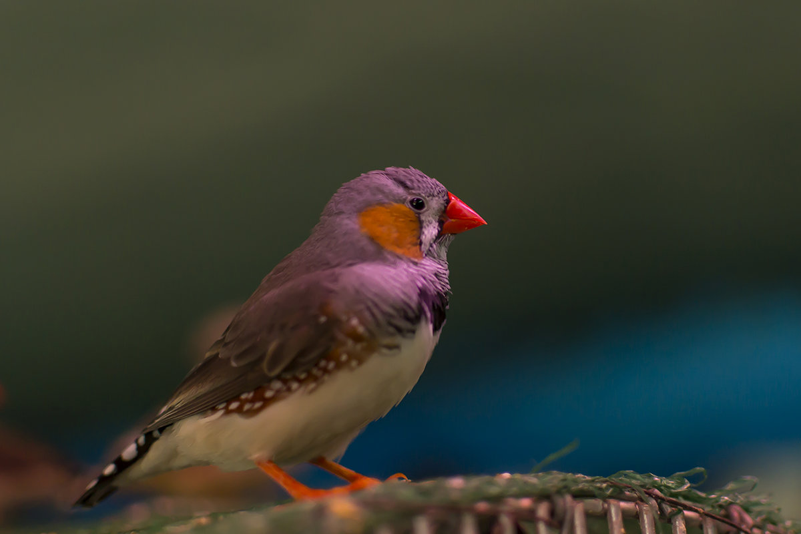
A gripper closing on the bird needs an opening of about 4.6 cm.
